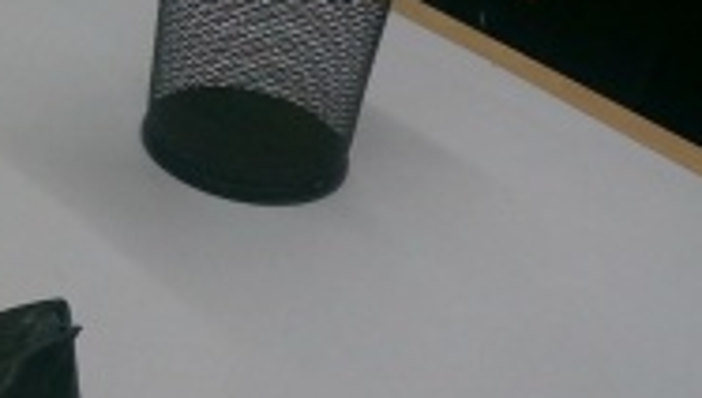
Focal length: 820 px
Report the depth value at the spot at pixel <223, 208>.
About 29.6 cm
Depth reading at the spot at pixel <553, 50>?
About 197.0 cm
Which is further off, the spot at pixel <110, 88> or the spot at pixel <20, 234>?
The spot at pixel <110, 88>
How far back from the lens is the spot at pixel <31, 227>?
About 26.1 cm
how far away is the spot at pixel <433, 118> from the camera in this shot
About 41.1 cm
What is the depth value of the spot at pixel <275, 339>?
About 24.3 cm
how far is it the spot at pixel <433, 118> to the spot at pixel <553, 50>
About 164.9 cm
Give the 3D distance separating the spot at pixel <31, 227> and the spot at pixel <223, 208>.
About 6.6 cm
